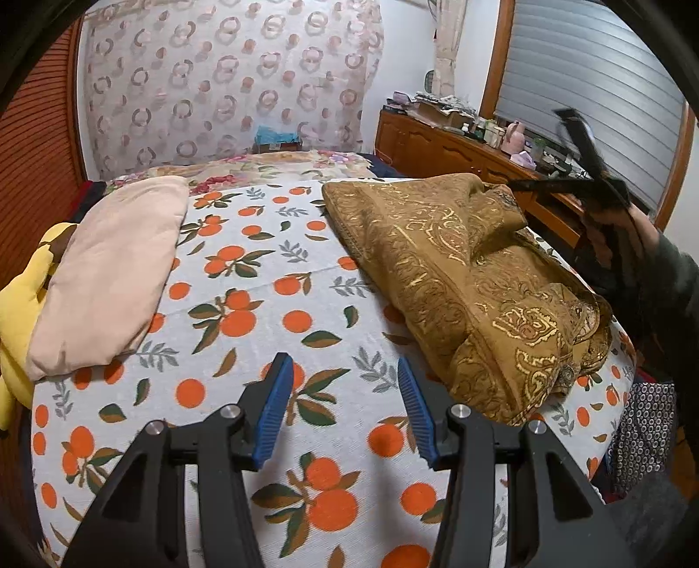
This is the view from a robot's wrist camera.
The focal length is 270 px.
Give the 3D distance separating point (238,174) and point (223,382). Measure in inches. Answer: 45.1in
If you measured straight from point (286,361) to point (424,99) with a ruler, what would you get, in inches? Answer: 79.8in
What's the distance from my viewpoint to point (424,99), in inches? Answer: 58.5in
